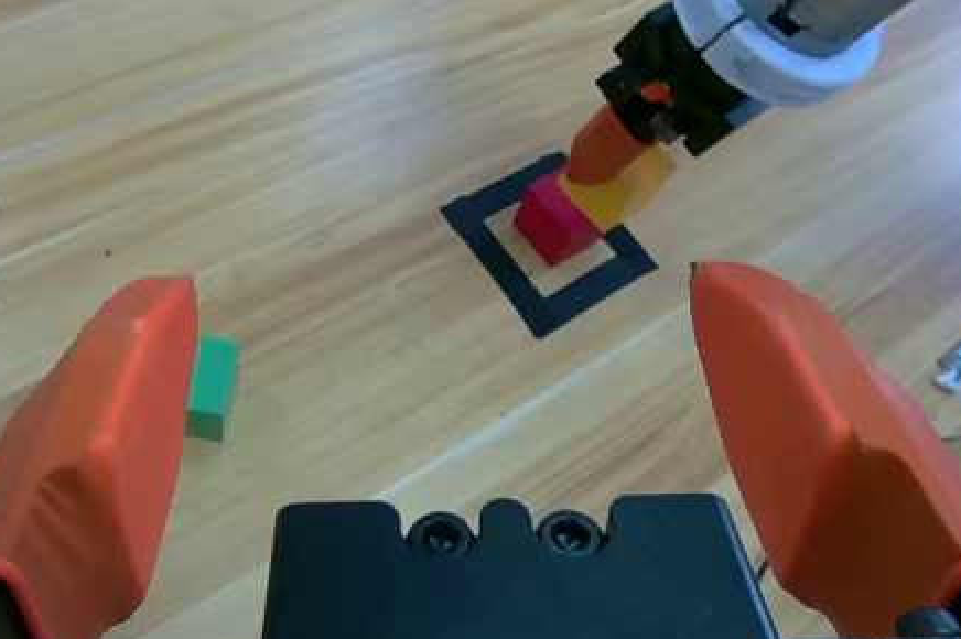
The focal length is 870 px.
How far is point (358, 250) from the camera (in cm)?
51.9
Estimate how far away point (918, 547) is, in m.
0.088
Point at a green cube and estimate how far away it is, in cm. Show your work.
Pixel: (214, 371)
Endpoints: (205, 436), (221, 339)
Size in the image = √((221 − 205)² + (436 − 339)²) = 98 px
Real size ≈ 5.0 cm
Distance = focal length × real size ÷ size in the image = 870 × 5.0 ÷ 98 = 44.4 cm
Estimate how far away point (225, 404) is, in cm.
42.4
